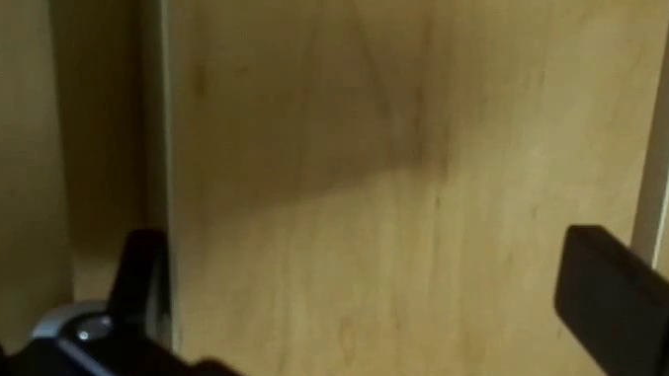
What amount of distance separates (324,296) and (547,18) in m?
0.107

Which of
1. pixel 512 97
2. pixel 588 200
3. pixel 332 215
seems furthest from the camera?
pixel 588 200

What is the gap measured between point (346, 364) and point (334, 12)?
94 mm

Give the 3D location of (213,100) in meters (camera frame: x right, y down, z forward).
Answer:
(-0.024, -0.018, 0.144)

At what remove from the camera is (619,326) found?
5.77 inches

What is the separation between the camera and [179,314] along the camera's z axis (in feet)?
0.497

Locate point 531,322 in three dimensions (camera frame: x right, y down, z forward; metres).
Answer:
(0.066, 0.046, 0.264)

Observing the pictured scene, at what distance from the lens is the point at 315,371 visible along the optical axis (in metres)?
0.189

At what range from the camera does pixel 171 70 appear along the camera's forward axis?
135 mm

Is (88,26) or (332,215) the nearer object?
(88,26)

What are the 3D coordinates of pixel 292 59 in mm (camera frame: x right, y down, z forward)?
(-9, -28, 156)

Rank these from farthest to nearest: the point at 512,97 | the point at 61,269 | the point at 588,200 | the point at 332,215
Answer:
the point at 588,200, the point at 512,97, the point at 332,215, the point at 61,269

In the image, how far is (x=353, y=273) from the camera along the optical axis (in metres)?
0.189

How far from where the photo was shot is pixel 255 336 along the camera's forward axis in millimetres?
170

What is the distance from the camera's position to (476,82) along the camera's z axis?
205 millimetres

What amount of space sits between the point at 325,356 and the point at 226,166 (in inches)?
2.59

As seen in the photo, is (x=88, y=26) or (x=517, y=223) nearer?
(x=88, y=26)

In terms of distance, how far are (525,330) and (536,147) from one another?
0.067 m

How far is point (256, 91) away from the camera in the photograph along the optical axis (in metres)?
0.151

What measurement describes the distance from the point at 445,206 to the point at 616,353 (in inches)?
2.80

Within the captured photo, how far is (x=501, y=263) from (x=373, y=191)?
71mm

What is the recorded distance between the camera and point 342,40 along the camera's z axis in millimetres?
165

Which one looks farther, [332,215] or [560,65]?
[560,65]
